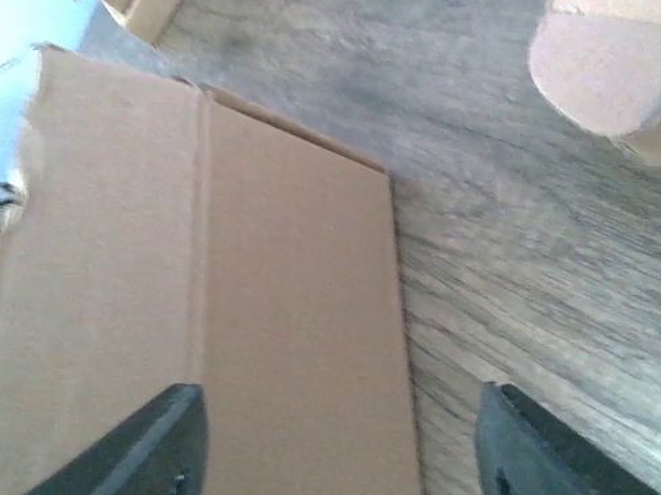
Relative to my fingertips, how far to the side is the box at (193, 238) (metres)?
left: 0.044
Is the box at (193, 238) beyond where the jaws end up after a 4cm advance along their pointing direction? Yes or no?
Yes.
